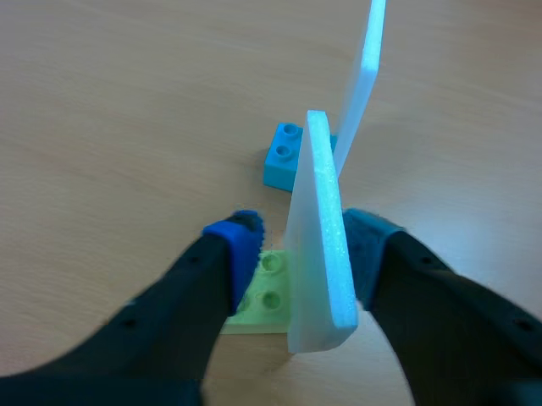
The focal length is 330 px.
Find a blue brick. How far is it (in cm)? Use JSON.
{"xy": [283, 154], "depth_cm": 17.1}
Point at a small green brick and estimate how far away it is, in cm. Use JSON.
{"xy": [272, 315], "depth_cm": 14.1}
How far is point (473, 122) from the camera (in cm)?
23.0
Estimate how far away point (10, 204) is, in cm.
16.1
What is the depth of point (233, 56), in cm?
23.5
